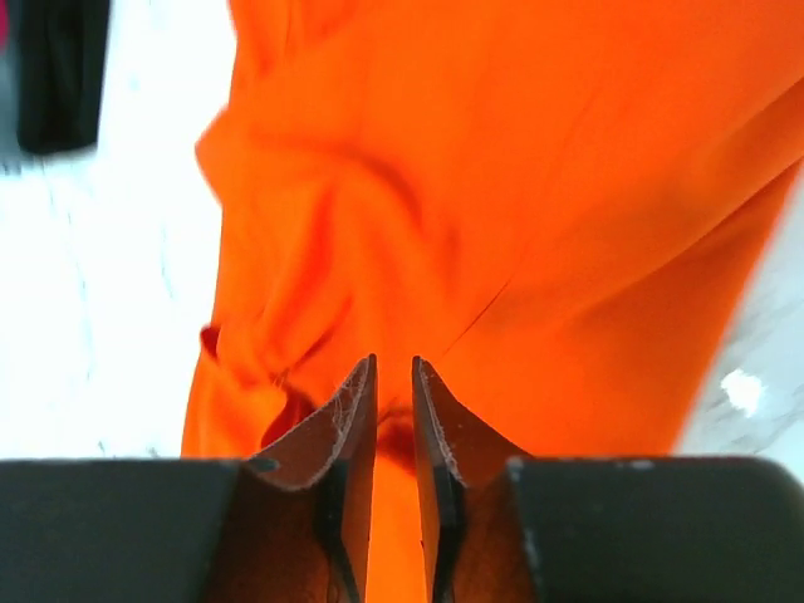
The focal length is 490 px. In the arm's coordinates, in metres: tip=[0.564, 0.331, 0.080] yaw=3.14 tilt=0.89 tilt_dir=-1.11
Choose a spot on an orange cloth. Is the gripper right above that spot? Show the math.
Orange cloth: pixel (528, 189)
Where the gripper would land: (449, 348)
Error right in the picture ≈ 0.029 m
Error up in the picture ≈ 0.057 m
Picture right, in the arm's axes = (cos(yaw), sin(yaw)) = (cos(3.14), sin(3.14)) = (-1.000, 0.002)
Picture up, in the arm's axes = (-sin(yaw), cos(yaw)) = (-0.002, -1.000)
Move = error right × picture right + error up × picture up = 0.029 × (-1.000, 0.002) + 0.057 × (-0.002, -1.000) = (-0.029, -0.057) m
New position = tip + move = (0.564, 0.331) + (-0.029, -0.057) = (0.535, 0.274) m
Length of the move = √((-0.029)² + (-0.057)²) = 0.064 m
Lined up (within 0.02 m)? 0.064 ≥ 0.02, so no
